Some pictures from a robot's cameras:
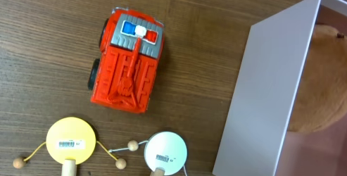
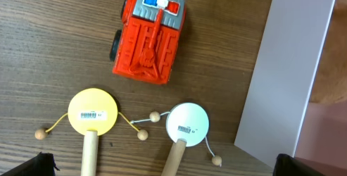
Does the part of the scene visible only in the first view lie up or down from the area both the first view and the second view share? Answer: up
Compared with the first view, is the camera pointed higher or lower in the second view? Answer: lower
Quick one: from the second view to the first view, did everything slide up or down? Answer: down
